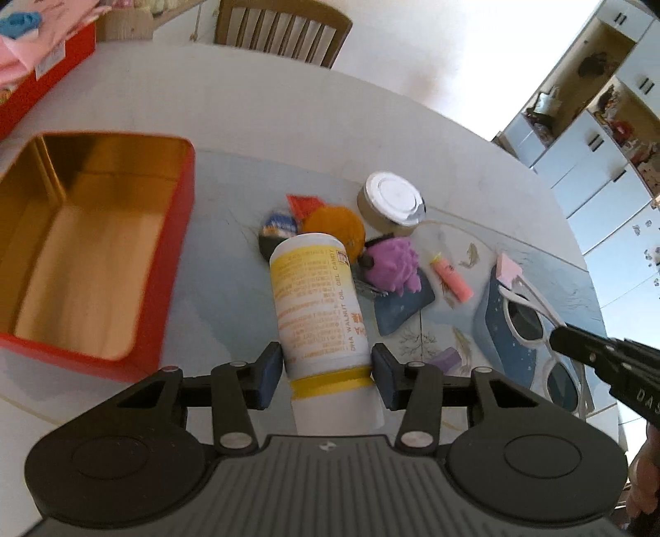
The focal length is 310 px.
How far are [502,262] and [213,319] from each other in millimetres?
353

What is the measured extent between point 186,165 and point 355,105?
338 millimetres

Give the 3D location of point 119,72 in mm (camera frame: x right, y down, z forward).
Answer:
(-329, -321, 325)

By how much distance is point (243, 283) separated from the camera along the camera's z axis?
24.6cm

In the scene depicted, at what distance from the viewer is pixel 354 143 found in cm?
38.7

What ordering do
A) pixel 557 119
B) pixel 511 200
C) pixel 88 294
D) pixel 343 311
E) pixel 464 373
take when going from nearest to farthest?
pixel 343 311 → pixel 88 294 → pixel 464 373 → pixel 511 200 → pixel 557 119

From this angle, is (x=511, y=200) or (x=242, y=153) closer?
(x=242, y=153)

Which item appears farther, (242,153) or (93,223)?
(242,153)

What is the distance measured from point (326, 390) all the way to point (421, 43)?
126.0 cm

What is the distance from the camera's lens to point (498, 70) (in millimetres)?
932

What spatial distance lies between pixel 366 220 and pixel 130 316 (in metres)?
0.245

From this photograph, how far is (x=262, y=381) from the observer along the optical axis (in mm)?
103

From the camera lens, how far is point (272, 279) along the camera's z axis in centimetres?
16.2

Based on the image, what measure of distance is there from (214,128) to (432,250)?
11.53 inches

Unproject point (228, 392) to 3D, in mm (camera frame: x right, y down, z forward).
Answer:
(-29, 34, 83)

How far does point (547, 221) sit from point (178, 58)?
75.2 centimetres

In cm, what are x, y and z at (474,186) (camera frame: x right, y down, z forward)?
(24.1, -14.5, 44.7)

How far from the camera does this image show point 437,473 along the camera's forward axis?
48 mm

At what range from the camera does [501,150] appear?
582 mm

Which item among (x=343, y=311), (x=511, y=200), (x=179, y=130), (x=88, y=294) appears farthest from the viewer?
(x=511, y=200)

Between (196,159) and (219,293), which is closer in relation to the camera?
(219,293)

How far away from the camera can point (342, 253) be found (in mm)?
164

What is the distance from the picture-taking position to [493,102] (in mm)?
1078
